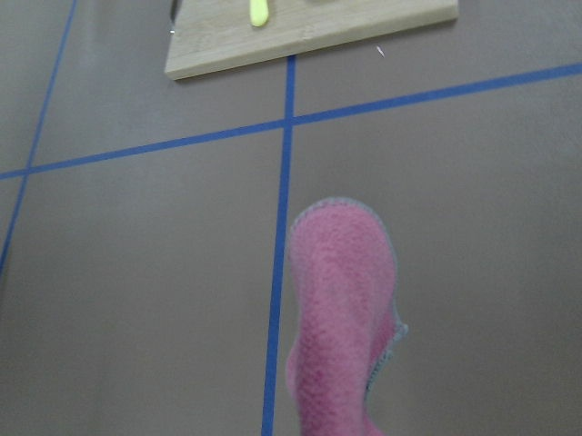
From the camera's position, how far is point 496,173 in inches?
12.91

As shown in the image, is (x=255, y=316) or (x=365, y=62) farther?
(x=365, y=62)

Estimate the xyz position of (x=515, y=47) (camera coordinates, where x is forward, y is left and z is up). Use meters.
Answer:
(0.353, -0.188, 0.143)

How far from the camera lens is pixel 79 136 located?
55.2cm

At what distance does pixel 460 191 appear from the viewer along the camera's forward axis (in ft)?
1.098

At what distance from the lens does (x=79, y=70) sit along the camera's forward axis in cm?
60.0

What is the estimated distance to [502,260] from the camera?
1.010 ft

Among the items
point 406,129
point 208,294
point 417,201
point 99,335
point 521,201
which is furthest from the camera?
point 99,335

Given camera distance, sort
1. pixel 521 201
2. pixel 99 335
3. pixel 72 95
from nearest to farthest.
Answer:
1. pixel 521 201
2. pixel 99 335
3. pixel 72 95

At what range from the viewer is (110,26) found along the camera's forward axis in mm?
604

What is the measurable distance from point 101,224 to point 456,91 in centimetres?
40.0

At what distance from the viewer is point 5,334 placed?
0.493 metres

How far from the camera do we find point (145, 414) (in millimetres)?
386

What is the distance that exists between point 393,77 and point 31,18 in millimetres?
655

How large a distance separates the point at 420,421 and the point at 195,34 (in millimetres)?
466

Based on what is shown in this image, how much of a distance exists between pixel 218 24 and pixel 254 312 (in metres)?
0.334

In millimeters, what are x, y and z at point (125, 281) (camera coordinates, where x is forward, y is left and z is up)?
(445, 177, -68)

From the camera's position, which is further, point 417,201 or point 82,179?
point 82,179

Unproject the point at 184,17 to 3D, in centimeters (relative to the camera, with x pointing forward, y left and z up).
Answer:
(52.1, 13.4, 24.7)

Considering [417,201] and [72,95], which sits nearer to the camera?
[417,201]

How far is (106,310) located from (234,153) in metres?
0.213

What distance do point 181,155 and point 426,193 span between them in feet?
0.882

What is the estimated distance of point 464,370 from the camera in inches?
11.66
